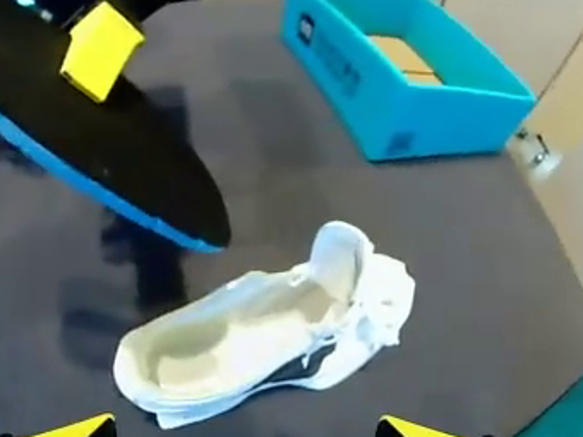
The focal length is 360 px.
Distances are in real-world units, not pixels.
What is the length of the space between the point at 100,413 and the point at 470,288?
1.474ft

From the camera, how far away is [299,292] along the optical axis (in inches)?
10.90

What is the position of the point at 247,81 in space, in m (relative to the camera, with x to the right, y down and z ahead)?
(-0.065, -0.227, 0.559)

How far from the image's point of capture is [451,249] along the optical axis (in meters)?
0.45

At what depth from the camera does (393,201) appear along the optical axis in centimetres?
46.8

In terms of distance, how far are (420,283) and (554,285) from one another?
0.901 ft

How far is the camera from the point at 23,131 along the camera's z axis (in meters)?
0.07

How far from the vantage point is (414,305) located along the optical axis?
1.278 ft

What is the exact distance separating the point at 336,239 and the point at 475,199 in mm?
383

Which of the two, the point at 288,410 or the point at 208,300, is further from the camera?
the point at 288,410

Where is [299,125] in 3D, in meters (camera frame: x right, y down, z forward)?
(0.013, -0.135, 0.515)

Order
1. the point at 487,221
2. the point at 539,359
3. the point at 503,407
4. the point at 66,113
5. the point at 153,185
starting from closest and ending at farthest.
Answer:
1. the point at 66,113
2. the point at 153,185
3. the point at 503,407
4. the point at 539,359
5. the point at 487,221

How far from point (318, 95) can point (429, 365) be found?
0.43 m

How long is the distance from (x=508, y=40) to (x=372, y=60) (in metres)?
1.94

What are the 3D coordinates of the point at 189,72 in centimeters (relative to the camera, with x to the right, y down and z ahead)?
(-16.1, -25.1, 55.6)

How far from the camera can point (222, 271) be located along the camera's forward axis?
1.216 feet

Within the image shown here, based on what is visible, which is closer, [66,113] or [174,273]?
[66,113]

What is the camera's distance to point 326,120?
53.3 cm

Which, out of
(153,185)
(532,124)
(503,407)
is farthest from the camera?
(532,124)

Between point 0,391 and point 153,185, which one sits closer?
point 153,185

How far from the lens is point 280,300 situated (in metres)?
0.28

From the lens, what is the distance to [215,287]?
360 millimetres

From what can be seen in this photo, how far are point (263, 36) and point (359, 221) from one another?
1.468 feet
